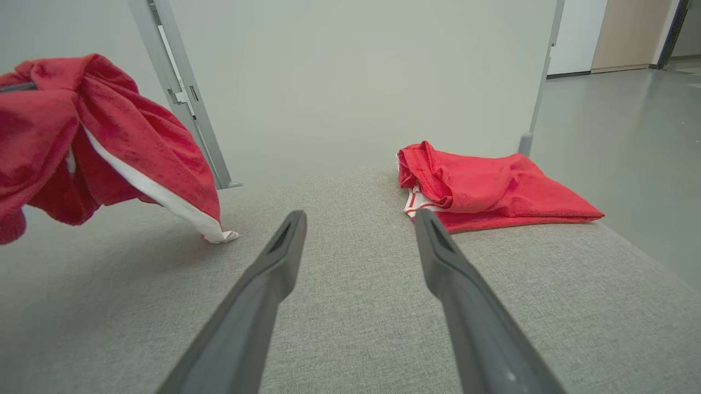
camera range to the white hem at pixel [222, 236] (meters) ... 0.29
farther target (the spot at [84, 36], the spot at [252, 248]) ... spot at [84, 36]
